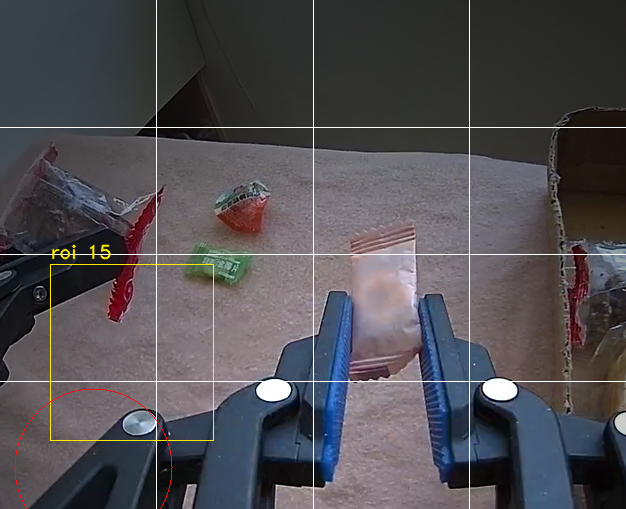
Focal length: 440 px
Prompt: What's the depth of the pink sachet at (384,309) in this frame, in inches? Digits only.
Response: 4.7

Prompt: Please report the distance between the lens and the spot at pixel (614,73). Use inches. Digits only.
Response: 19.9

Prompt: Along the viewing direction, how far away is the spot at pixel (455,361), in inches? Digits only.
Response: 3.5

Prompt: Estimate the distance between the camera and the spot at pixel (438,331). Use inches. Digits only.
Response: 4.0

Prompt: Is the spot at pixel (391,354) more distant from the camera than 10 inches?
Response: no

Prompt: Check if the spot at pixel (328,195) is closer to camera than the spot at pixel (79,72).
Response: yes

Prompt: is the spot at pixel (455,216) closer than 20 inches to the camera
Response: yes

